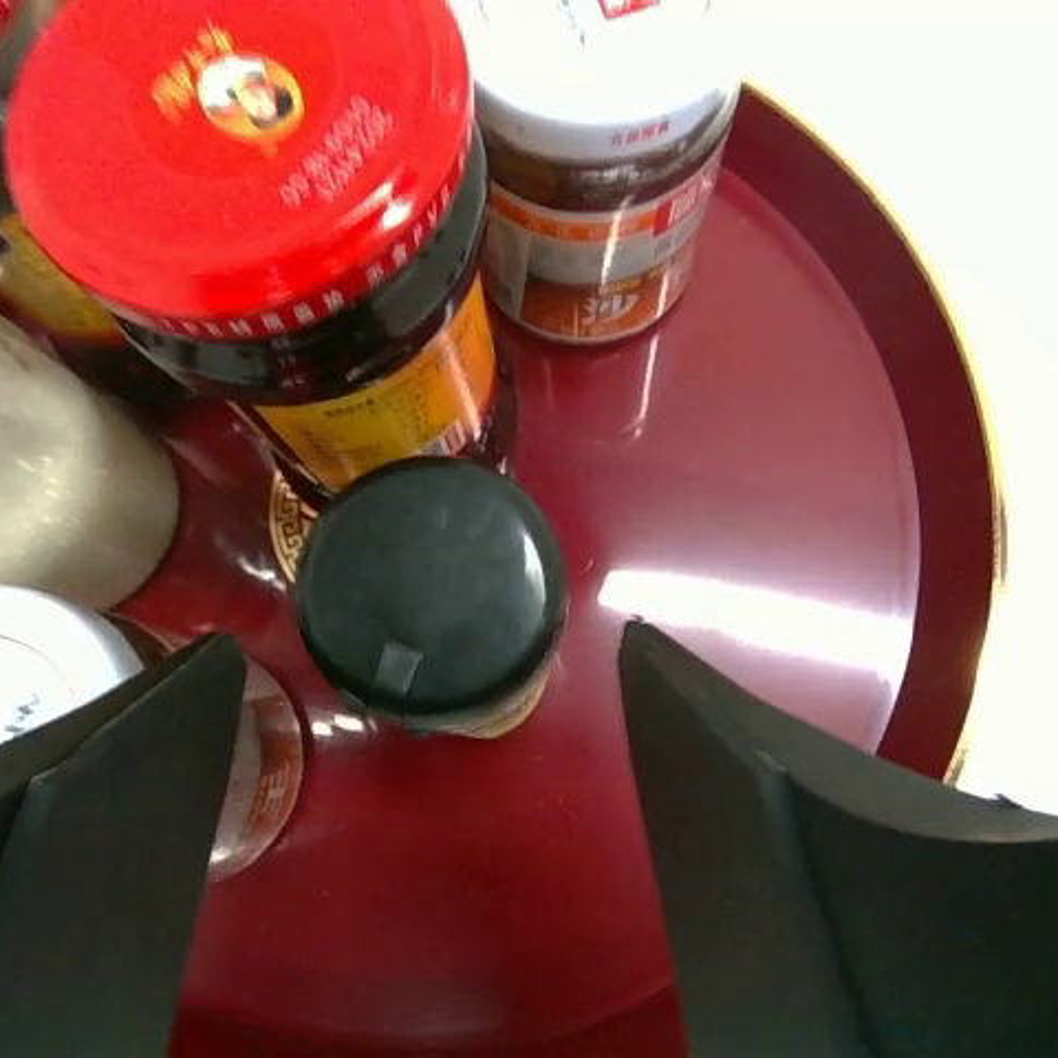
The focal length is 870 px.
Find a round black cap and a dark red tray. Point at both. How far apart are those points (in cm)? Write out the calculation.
Round black cap: at (433, 574), depth ~ 12.2 cm
Dark red tray: at (759, 474), depth ~ 23.5 cm
Offset across the image ~ 8.8 cm
Depth offset = 23.5 - 12.2 = 11.3 cm
Distance = sqrt(offset across the image**2 + depth offset**2) = sqrt(8.8**2 + 11.3**2) = 14.3 cm
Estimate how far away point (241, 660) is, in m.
0.151
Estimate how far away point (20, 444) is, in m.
0.180
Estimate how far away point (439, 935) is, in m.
0.217
